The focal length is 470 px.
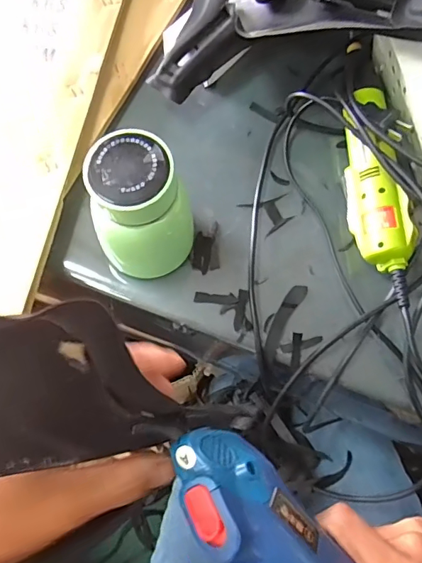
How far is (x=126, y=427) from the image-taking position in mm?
198

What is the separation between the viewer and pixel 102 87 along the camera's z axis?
18.41 inches

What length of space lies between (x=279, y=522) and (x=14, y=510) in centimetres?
11.0

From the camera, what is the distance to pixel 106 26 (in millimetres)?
484

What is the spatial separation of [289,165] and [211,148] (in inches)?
3.18

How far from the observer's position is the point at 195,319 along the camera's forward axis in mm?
413

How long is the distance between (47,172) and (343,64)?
309 mm

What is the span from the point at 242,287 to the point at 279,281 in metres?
0.04

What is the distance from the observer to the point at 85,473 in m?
0.20

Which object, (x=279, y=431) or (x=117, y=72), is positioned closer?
(x=117, y=72)

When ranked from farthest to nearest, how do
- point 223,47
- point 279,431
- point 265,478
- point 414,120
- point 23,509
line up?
point 279,431
point 223,47
point 414,120
point 265,478
point 23,509

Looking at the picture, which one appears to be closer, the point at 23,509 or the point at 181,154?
the point at 23,509

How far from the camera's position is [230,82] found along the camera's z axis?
0.50 metres

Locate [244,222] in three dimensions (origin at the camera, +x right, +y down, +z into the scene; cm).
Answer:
(3.1, -5.5, 43.8)

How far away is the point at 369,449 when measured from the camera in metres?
0.52

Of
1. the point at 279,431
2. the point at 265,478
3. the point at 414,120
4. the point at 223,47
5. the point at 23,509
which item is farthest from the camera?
the point at 279,431

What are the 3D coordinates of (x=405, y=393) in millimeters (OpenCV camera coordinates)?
(162, 93, 394)

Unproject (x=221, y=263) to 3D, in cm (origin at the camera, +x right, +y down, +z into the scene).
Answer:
(1.0, -1.7, 43.0)

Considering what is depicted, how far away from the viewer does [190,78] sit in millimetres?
446

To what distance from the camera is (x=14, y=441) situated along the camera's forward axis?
16.2cm

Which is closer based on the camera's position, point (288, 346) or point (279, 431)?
point (288, 346)

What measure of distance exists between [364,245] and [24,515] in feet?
1.09

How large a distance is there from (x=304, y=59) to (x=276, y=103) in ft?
0.21
